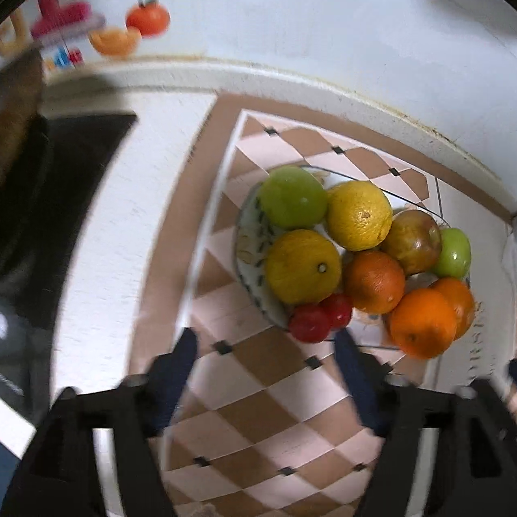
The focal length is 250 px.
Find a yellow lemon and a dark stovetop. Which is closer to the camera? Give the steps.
Yellow lemon: pixel (303, 265), depth ≈ 16.7 cm
Dark stovetop: pixel (71, 183), depth ≈ 21.6 cm
Comparison: 16.7 < 21.6
Answer: yellow lemon
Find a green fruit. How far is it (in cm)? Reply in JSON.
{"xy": [291, 196], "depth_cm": 17.8}
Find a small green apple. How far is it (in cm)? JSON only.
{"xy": [454, 253], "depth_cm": 20.1}
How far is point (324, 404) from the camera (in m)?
0.207
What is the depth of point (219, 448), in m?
0.184
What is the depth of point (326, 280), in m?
0.171
